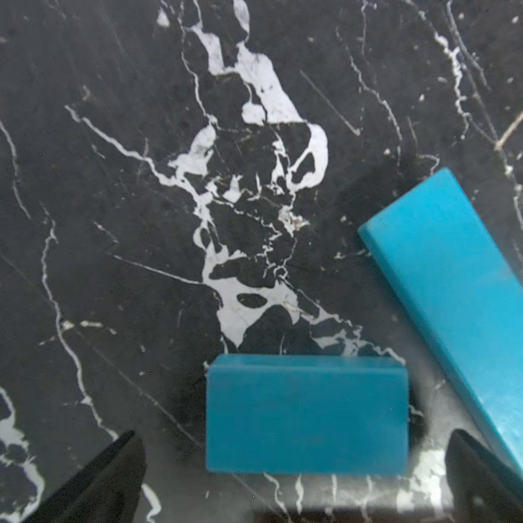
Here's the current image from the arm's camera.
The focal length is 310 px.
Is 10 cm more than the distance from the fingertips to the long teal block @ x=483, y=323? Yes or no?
yes
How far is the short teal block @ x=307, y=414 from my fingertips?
Distance is 0.013 m.
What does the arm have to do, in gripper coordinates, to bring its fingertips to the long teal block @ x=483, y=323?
It's 0.053 m to the right, 0.035 m up and 0.011 m forward in the gripper's frame.
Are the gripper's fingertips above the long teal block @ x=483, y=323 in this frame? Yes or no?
No.
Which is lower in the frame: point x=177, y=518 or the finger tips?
Point x=177, y=518 is lower in the frame.
